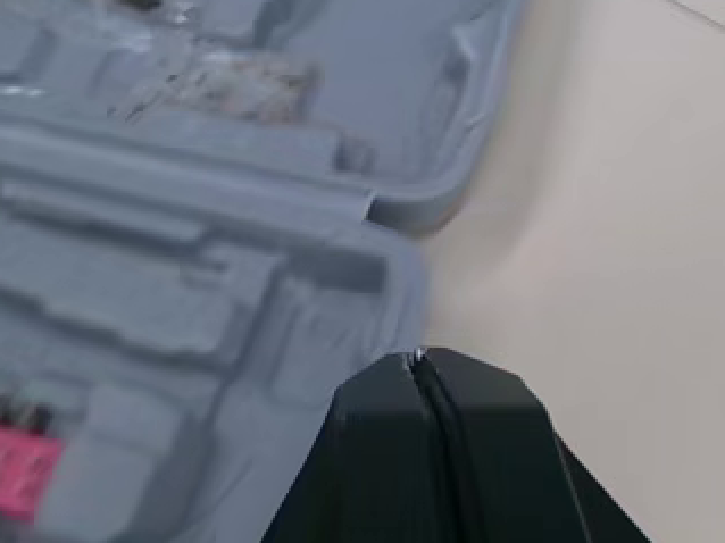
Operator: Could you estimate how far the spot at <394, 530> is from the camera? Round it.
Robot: about 0.06 meters
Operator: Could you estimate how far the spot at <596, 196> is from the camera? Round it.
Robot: about 0.25 meters
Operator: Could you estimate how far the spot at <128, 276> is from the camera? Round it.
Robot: about 0.21 meters
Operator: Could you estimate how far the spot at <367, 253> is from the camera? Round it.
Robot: about 0.21 meters
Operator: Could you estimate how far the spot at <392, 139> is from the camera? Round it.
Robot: about 0.26 meters
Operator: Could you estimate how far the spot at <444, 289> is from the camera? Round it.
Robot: about 0.23 meters
